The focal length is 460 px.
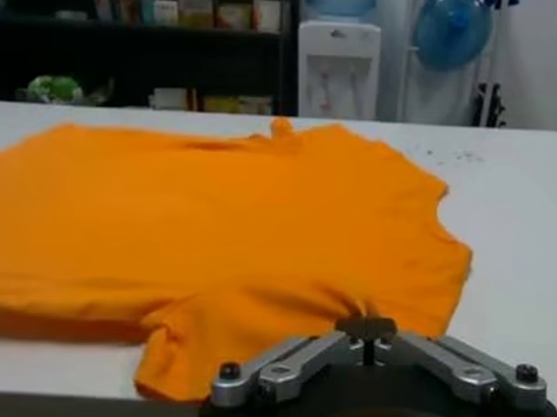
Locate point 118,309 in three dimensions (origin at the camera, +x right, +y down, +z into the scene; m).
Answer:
(-0.099, 0.064, 0.298)

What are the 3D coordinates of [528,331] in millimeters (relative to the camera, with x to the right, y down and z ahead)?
(169, 83, 283)

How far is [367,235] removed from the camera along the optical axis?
396 millimetres

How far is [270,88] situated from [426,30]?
78.1 centimetres

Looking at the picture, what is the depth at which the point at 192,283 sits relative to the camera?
13.08 inches

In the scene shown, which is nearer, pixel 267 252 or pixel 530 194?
pixel 267 252

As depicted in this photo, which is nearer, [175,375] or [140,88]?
[175,375]

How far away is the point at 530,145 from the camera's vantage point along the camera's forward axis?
653mm

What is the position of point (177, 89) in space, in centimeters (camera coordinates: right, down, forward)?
(-43.2, -51.8, 206.9)

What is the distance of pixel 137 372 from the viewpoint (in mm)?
253

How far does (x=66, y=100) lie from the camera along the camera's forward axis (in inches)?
78.94

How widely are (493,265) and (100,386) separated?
0.296 m

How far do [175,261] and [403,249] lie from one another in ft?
0.604

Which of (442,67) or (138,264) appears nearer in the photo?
(138,264)

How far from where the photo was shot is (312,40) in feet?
5.305

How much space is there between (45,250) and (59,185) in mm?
131

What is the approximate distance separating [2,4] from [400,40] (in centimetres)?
161.9

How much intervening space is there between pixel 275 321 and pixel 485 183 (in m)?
0.358

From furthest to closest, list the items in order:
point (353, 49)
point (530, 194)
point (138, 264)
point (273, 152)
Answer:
1. point (353, 49)
2. point (273, 152)
3. point (530, 194)
4. point (138, 264)

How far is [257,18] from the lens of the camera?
1767mm

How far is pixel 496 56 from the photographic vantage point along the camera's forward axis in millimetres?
1537

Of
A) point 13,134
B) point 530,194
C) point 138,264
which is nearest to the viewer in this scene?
point 138,264

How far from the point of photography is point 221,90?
2136 millimetres
